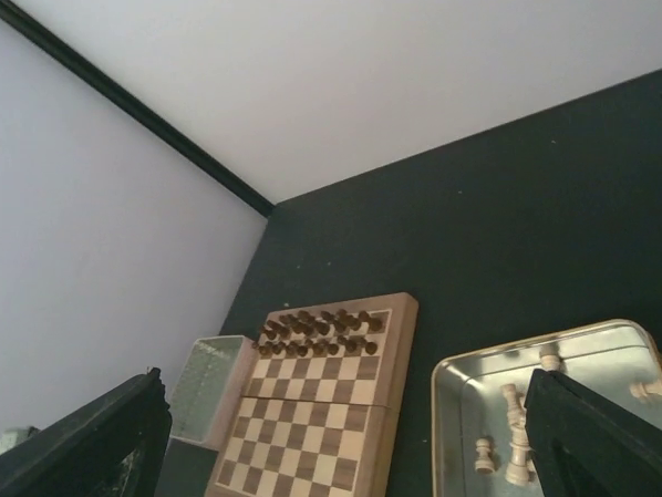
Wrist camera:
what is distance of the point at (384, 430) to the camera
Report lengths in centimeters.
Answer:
~46.3 cm
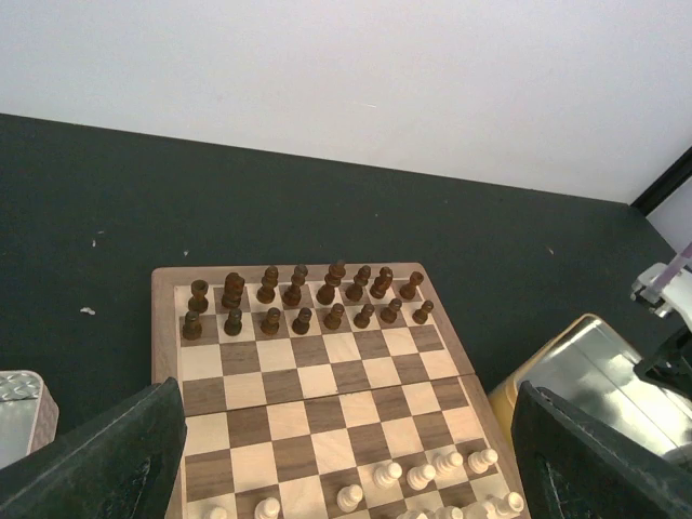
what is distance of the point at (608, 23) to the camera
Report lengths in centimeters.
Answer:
~56.1 cm
